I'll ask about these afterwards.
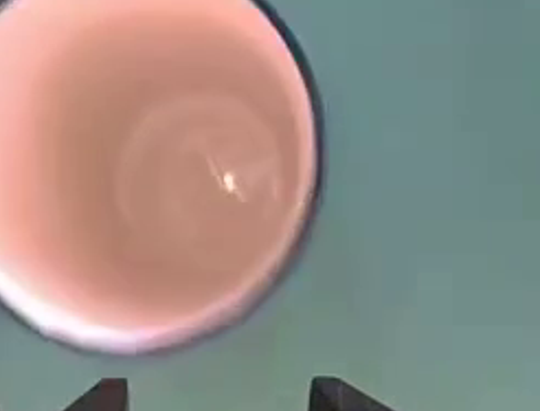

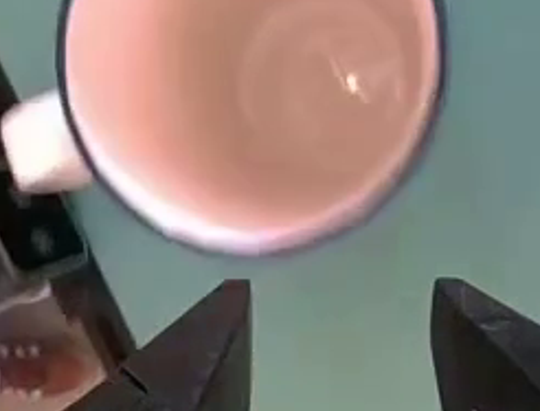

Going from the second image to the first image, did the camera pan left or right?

right

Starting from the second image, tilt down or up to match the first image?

up

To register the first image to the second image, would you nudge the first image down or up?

up

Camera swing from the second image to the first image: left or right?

right

